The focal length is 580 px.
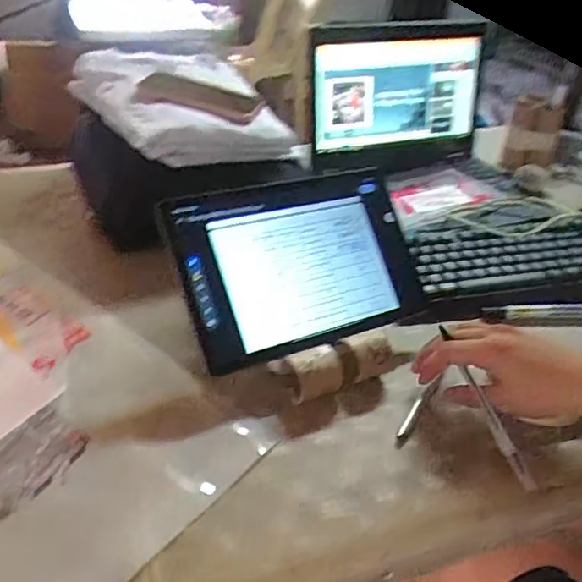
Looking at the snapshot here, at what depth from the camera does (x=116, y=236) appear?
30.14 inches

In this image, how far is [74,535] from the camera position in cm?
41.0

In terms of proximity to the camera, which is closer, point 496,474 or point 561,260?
point 496,474

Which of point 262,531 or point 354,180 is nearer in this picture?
point 262,531

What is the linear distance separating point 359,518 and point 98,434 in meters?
0.222

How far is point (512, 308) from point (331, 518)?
1.141 ft

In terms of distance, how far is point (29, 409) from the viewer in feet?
1.569

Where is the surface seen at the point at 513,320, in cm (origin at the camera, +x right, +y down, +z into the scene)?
(24.9, 3.3, 64.9)

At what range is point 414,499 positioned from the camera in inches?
17.79

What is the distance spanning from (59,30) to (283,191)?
88.64 inches

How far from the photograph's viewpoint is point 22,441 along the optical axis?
464 mm

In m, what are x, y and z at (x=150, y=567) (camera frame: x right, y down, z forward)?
(-0.093, 0.183, 0.385)

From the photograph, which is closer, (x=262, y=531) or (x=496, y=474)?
(x=262, y=531)

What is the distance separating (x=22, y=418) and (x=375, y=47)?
0.694 m

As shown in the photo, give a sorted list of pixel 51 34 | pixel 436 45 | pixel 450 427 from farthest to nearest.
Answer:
1. pixel 51 34
2. pixel 436 45
3. pixel 450 427

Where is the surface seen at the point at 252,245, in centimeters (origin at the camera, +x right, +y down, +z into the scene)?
(-3.6, -4.3, 54.7)

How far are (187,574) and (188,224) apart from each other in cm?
28.4

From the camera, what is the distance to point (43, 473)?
444mm

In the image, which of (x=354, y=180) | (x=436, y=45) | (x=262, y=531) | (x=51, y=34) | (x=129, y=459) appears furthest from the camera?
(x=51, y=34)

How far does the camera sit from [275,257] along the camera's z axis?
21.76 inches

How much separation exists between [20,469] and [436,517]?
0.320 m

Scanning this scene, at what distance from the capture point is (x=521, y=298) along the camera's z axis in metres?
0.665

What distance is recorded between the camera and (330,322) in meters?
0.554
